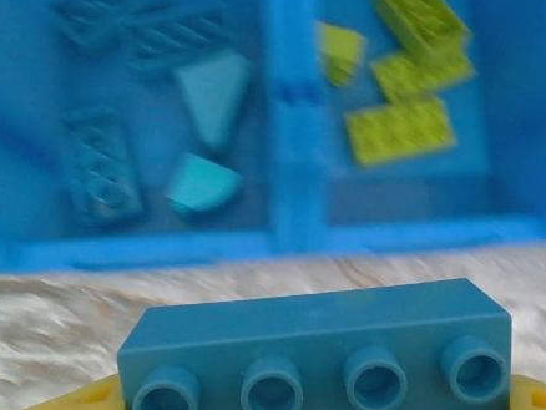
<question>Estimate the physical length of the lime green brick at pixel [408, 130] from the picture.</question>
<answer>Somewhere around 6.6 centimetres.</answer>
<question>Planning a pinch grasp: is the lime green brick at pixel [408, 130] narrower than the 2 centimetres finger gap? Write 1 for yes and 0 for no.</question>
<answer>0</answer>
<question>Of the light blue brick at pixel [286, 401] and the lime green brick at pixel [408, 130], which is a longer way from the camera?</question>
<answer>The lime green brick, by depth.</answer>
